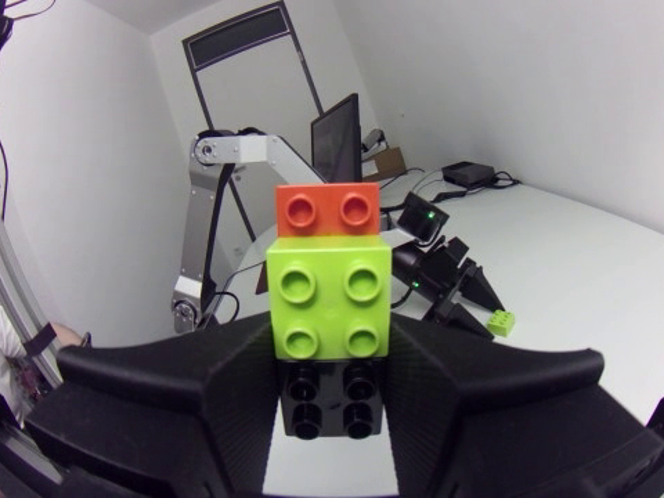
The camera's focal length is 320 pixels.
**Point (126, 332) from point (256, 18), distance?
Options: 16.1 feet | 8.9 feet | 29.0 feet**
8.9 feet

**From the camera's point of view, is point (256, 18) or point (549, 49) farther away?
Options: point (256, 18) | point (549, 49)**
point (256, 18)

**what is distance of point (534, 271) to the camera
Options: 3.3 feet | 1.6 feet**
1.6 feet

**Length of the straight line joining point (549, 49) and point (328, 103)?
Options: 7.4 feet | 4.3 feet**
7.4 feet

